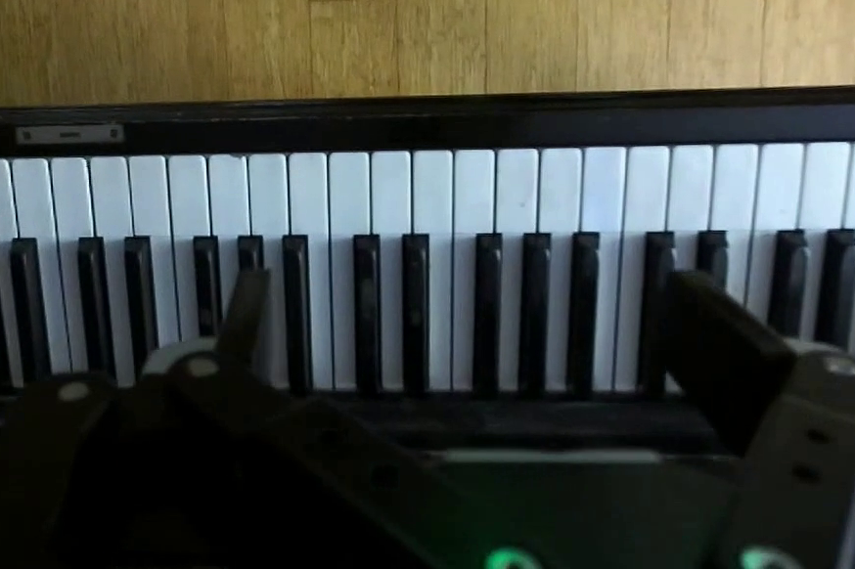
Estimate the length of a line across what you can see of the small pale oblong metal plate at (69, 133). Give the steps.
True size ≈ 6.8 cm
Edges: (16, 135), (123, 134)
Apparent size = √((123 - 16)² + (135 - 134)²) = 107 px
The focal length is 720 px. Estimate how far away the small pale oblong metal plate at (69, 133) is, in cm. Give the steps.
Distance = focal length · true size / apparent size = 720 · 6.8 / 107 = 45.8 cm
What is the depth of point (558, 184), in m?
0.403
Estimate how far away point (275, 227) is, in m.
0.421
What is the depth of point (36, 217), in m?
0.431
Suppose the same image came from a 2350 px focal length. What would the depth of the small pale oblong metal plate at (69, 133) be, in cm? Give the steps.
Distance = focal length · true size / apparent size = 2350 · 6.8 / 107 = 149.3 cm
